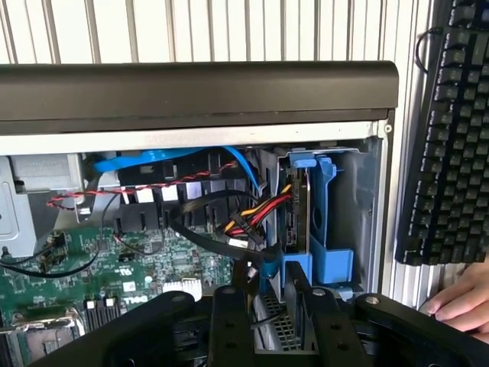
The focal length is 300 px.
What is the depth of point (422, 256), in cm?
39.6
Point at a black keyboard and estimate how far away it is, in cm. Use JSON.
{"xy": [444, 228], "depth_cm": 38.3}
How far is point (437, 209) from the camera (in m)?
0.377
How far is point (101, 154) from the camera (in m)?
0.201
